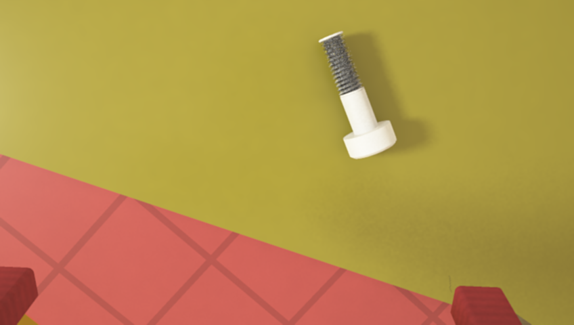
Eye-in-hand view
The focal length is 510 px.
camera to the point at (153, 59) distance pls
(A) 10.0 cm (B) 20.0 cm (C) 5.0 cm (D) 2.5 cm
(B) 20.0 cm
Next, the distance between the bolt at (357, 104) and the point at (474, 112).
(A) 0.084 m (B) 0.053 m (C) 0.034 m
(B) 0.053 m
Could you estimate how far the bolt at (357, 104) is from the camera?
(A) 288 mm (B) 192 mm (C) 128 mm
(B) 192 mm
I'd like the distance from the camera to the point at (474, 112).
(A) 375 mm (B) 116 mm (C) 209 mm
(C) 209 mm
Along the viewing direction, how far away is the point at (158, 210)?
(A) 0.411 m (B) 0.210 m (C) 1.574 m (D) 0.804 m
(B) 0.210 m
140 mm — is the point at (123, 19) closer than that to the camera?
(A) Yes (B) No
(B) No
